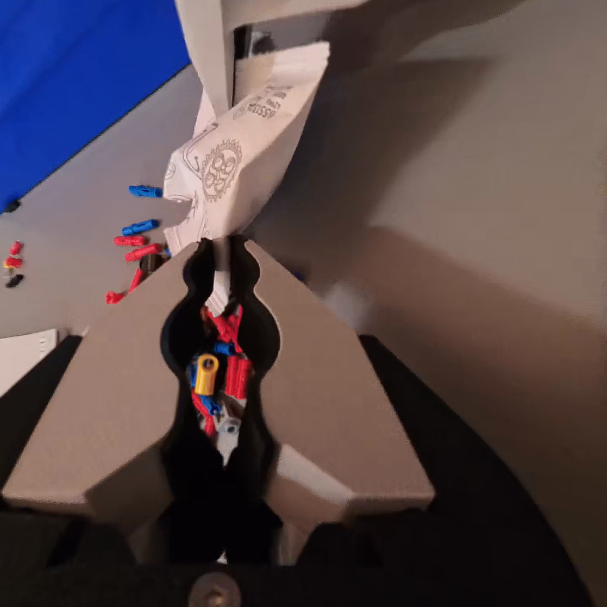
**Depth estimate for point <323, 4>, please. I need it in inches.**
5.0 inches

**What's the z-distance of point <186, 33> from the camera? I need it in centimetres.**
13.2 centimetres

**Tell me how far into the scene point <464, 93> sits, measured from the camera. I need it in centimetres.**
15.1 centimetres

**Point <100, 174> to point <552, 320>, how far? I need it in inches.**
9.5 inches

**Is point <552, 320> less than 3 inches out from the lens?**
no

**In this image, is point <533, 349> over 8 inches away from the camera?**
no

